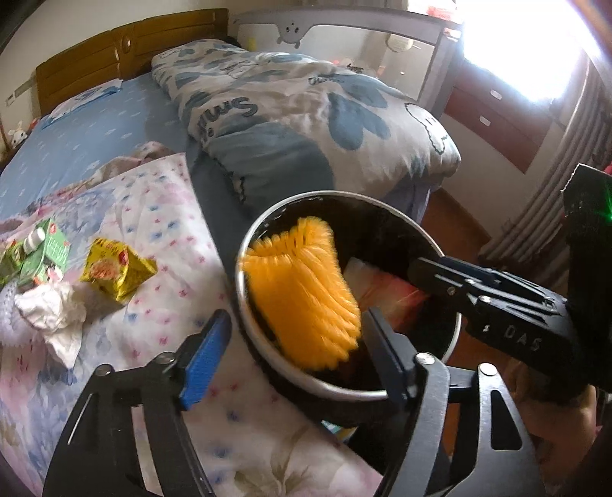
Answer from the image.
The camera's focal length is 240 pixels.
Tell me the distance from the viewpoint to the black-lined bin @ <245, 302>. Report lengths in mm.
148 mm
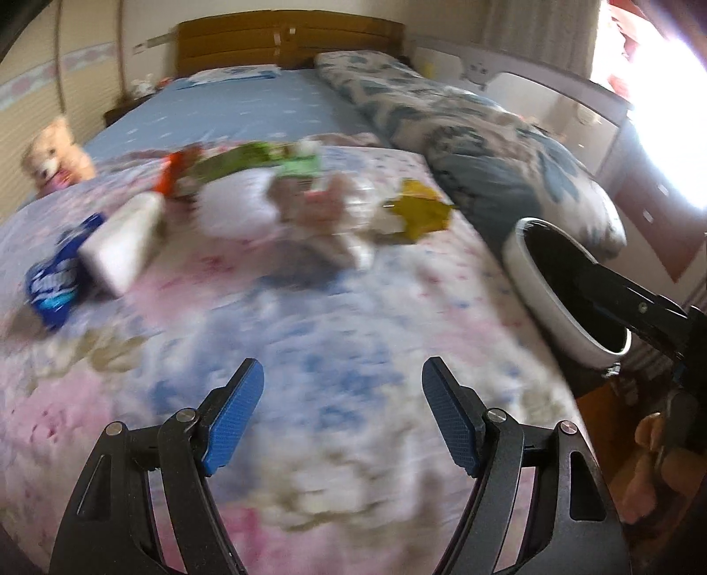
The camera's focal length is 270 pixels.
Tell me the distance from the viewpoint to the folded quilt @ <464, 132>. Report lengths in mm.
394 mm
